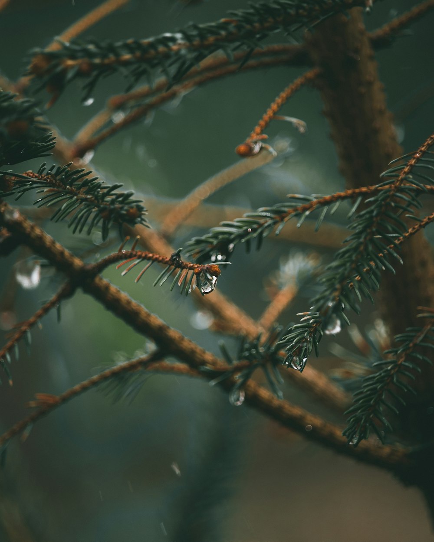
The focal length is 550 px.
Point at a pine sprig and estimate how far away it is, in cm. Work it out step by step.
Position in the image: (267, 223)
Endpoints: (184, 253), (374, 186)
Apparent size = sqrt((374 - 184)^2 + (253 - 186)^2) = 201 px
Physical size: about 6.8 cm
Distance = focal length * physical size / apparent size = 550 * 6.8 / 201 = 18.6 cm
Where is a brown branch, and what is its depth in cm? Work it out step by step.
Position in the image: (165, 98)
Endpoints: (74, 150), (282, 56)
Apparent size = sqrt((282 - 74)^2 + (150 - 56)^2) = 228 px
Physical size: about 10.0 cm
Distance = focal length * physical size / apparent size = 550 * 10.0 / 228 = 24.1 cm
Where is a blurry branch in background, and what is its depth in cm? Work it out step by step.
Position in the image: (171, 94)
Endpoints: (75, 138), (295, 45)
Apparent size = sqrt((295 - 75)^2 + (138 - 45)^2) = 239 px
Physical size: about 10.5 cm
Distance = focal length * physical size / apparent size = 550 * 10.5 / 239 = 24.2 cm
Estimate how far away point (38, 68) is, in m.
0.16
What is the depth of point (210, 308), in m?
0.32
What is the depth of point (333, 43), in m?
0.23
